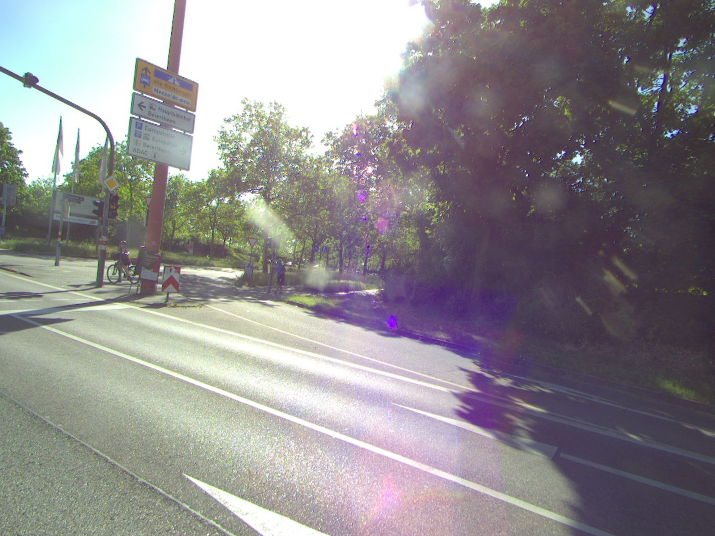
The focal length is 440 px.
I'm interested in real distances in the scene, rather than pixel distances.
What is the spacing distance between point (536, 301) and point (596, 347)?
235cm

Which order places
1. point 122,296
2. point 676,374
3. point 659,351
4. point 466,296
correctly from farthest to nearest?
point 466,296 → point 122,296 → point 659,351 → point 676,374

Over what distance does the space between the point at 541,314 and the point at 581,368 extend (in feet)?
11.5

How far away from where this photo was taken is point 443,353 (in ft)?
34.7

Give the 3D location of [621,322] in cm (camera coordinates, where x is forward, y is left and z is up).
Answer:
(1186, -725, -144)

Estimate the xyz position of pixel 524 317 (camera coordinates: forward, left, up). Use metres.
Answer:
(13.14, -5.06, -1.44)

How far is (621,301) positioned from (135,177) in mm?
40993

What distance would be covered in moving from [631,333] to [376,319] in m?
7.47

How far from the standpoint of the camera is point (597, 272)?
14283mm

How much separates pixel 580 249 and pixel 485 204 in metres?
5.06

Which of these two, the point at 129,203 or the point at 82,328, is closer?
the point at 82,328

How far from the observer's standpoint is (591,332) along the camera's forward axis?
470 inches

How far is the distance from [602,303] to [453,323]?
4438 mm

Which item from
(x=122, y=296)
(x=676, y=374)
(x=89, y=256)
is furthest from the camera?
(x=89, y=256)

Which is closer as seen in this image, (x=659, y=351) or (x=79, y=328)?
(x=79, y=328)

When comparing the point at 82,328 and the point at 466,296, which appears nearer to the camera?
the point at 82,328

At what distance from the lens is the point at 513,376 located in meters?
8.78

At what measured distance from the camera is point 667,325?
449 inches

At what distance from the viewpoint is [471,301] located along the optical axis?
1522 cm

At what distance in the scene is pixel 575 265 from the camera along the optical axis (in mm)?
16346

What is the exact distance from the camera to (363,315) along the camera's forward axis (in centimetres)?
1555

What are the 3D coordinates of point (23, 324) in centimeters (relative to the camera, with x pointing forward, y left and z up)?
(740, 550, -91)

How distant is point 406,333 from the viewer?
13.0 metres
